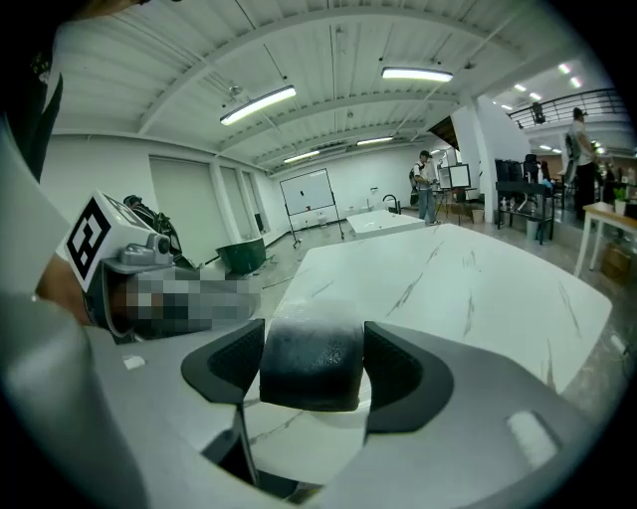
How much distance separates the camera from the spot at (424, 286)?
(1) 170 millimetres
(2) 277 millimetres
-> (2)
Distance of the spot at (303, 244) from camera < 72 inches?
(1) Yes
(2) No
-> (2)
